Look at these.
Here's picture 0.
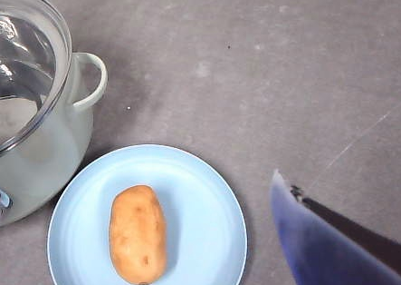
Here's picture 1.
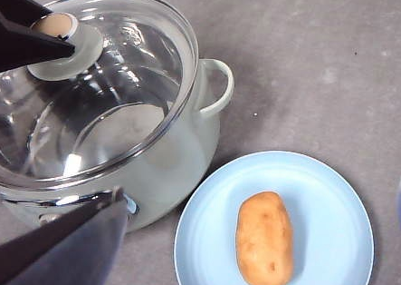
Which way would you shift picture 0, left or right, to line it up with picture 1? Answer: right
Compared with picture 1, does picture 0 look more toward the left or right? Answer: right
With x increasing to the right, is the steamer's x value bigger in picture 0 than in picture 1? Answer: no
